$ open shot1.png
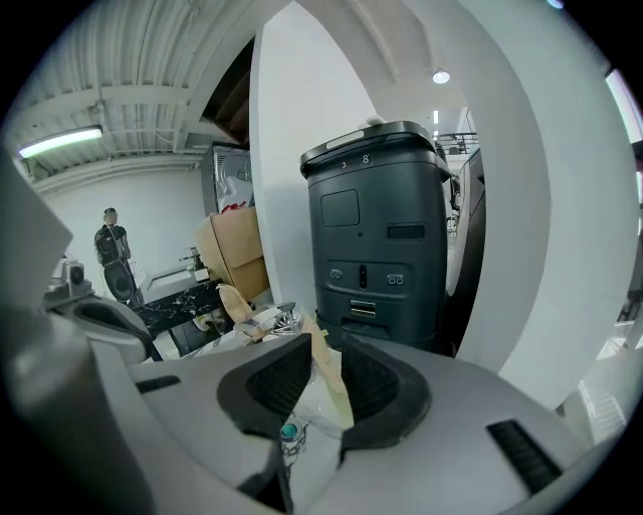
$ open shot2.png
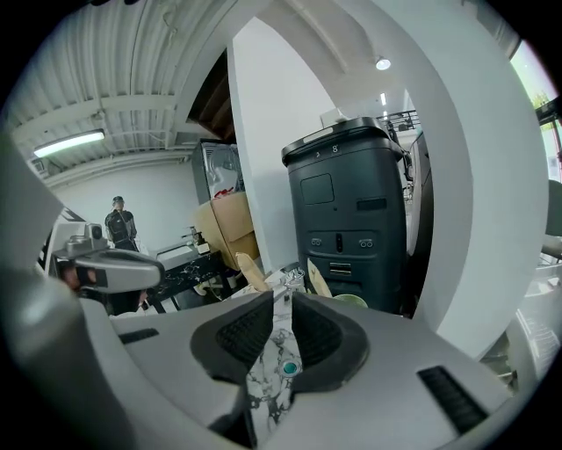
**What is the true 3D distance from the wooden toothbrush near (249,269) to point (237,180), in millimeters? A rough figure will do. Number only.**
1491

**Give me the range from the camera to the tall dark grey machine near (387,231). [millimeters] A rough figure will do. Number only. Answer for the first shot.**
458

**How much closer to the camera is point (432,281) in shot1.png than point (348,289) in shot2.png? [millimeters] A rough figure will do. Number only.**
159

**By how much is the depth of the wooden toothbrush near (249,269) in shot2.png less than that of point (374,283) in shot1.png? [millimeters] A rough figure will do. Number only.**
201

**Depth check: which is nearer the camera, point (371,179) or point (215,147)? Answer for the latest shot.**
point (371,179)

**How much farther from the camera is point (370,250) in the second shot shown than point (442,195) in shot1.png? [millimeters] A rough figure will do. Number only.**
96

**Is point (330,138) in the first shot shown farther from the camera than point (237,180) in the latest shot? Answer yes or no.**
no

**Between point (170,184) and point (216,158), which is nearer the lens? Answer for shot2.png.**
point (216,158)

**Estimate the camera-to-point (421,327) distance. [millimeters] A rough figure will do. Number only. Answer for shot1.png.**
472

